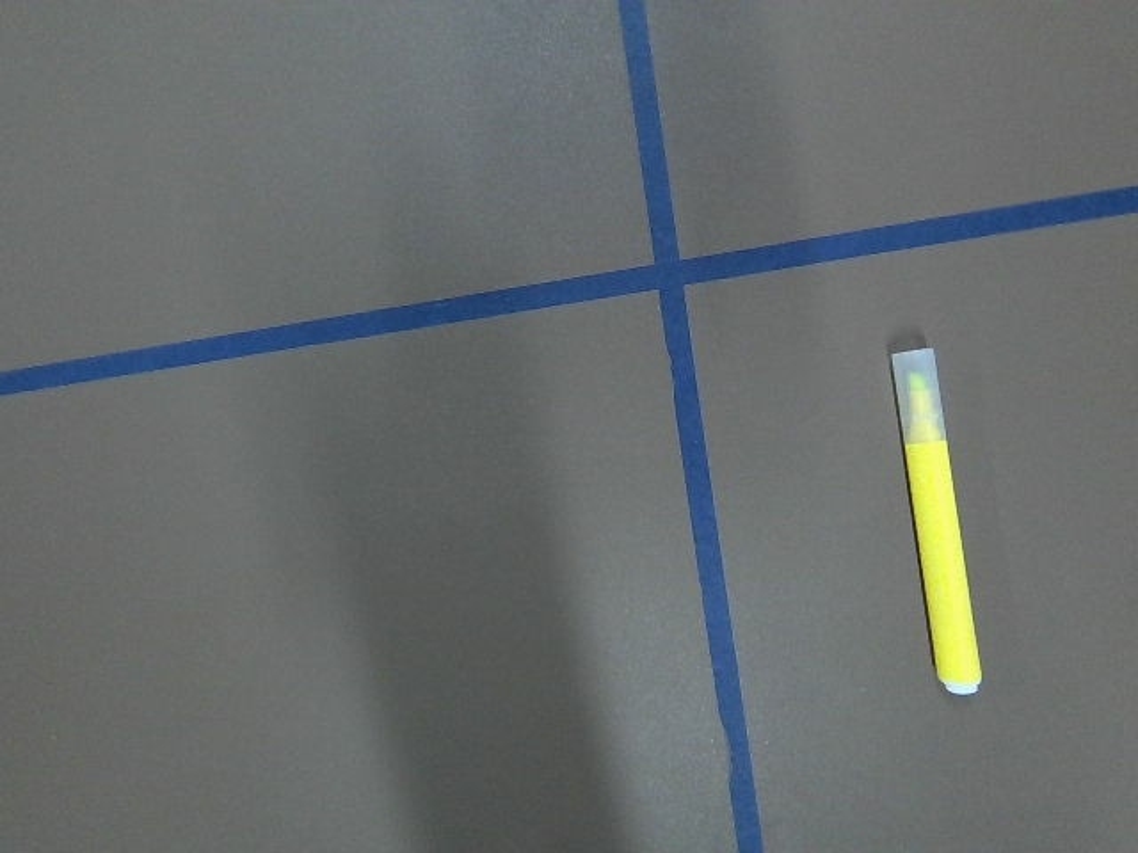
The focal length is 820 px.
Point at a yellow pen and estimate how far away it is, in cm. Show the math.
Position in the image: (914, 368)
Opposite edges: (911, 350), (961, 693)
Size in pixels = √((961 − 911)² + (693 − 350)²) = 347 px
Real size ≈ 13.3 cm
Depth = focal length × real size / size in pixels = 820 × 13.3 / 347 = 31.4 cm
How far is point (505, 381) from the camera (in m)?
0.335
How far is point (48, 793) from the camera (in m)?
0.360
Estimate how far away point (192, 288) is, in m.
0.344
